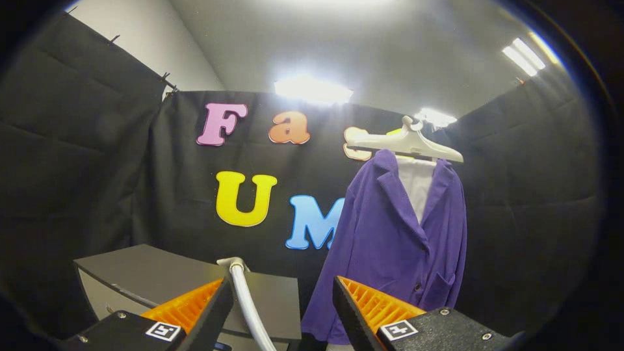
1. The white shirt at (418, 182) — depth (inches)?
20.4 inches.
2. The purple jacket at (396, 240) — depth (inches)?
18.2 inches.
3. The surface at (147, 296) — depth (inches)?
8.6 inches.
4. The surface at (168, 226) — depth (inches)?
32.3 inches.
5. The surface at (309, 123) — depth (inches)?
45.7 inches.
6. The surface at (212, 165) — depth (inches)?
39.0 inches.
